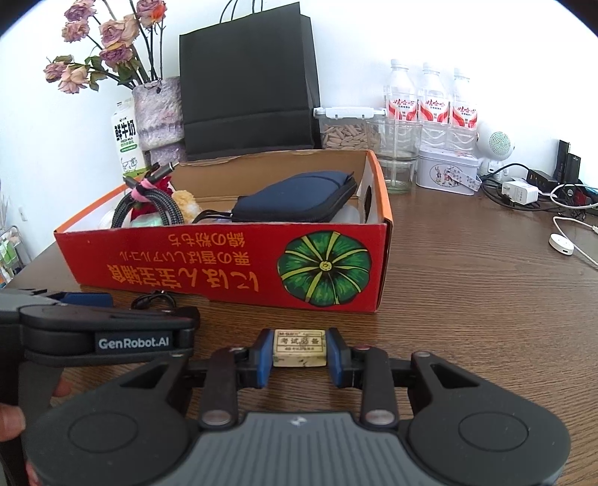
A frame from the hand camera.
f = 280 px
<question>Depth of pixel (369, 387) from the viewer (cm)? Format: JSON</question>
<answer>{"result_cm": 7}</answer>
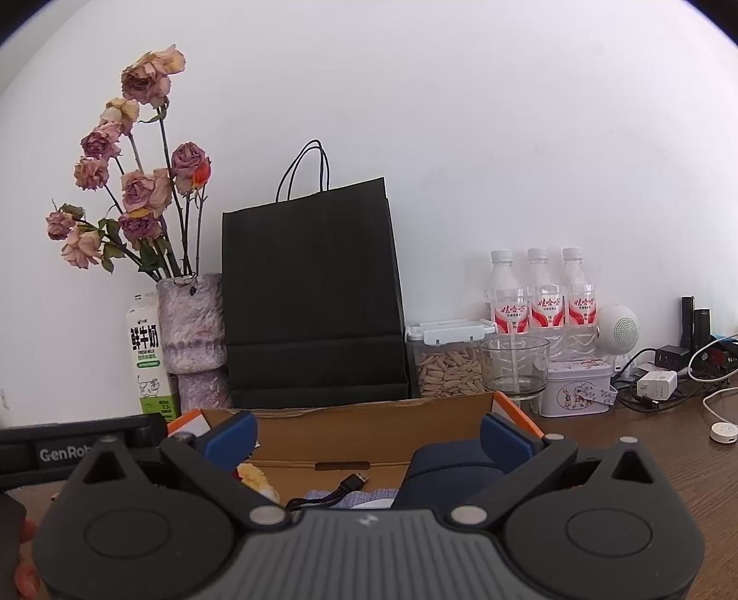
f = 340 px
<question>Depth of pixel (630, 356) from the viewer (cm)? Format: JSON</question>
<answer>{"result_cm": 45}</answer>
